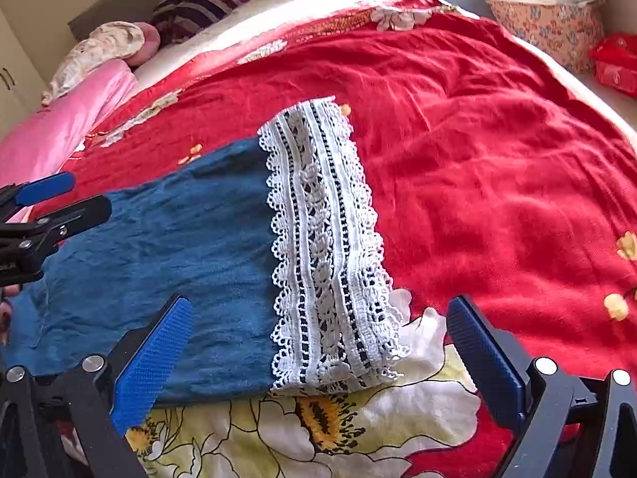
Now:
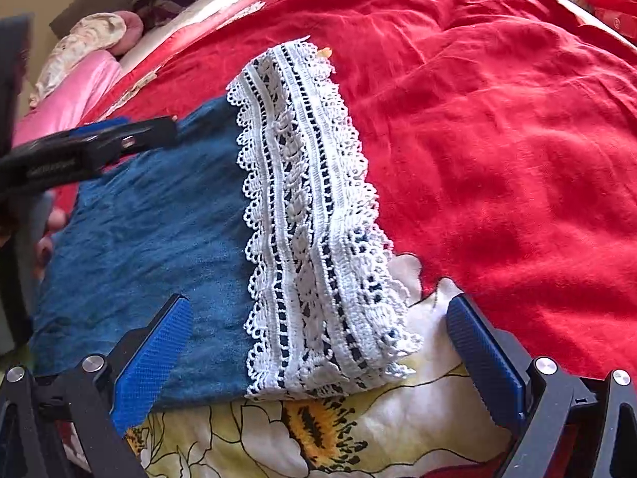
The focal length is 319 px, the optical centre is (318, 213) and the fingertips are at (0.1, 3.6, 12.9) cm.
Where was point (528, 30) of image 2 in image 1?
[521, 106]
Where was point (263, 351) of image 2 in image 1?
[287, 355]
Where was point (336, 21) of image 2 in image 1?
[356, 79]
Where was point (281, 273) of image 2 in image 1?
[303, 296]
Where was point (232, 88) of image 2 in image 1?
[263, 134]
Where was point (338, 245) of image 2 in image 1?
[354, 279]
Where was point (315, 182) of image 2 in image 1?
[336, 228]
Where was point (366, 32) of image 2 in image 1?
[382, 94]
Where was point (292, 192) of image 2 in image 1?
[315, 234]
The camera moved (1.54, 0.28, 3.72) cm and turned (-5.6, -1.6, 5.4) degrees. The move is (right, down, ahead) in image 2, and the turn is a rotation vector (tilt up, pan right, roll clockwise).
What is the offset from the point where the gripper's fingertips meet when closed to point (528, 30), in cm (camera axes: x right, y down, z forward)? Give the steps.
Same point in image 1: (521, 106)
Lens distortion: too large to triangulate
Depth by eye: about 14.8 cm
Right of the camera: about 13.8 cm
Down from the camera: about -12.0 cm
Offset = (right, down, depth) - fingertips = (13.8, -12.0, 14.8) - (0.1, 3.6, 12.9) = (13.7, -15.6, 1.9) cm
Would closing now pinch that exact spot? no
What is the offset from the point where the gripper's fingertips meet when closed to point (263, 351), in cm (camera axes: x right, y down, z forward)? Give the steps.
Same point in image 1: (287, 355)
Lens distortion: small
Without the rotation = (287, 355) rotated by (5.6, 1.6, -5.4) degrees = (308, 321)
Disparity in x = 308 - 263 = 45 px
Pixels from centre = 308 - 318 = -10 px
Depth = (focal length * move right - pixels from centre * move ahead) / disparity = (319 * 1.54 - (-10) * 3.72) / 45 = (491.26 - (-37.2)) / 45 = 528.46 / 45 = 11.7 cm
Right of the camera: about -2.2 cm
Down from the camera: about 5.5 cm
Offset = (right, down, depth) - fingertips = (-2.2, 5.5, 11.7) - (0.1, 3.6, 12.9) = (-2.3, 1.9, -1.2) cm
Would closing now pinch that exact spot? maybe
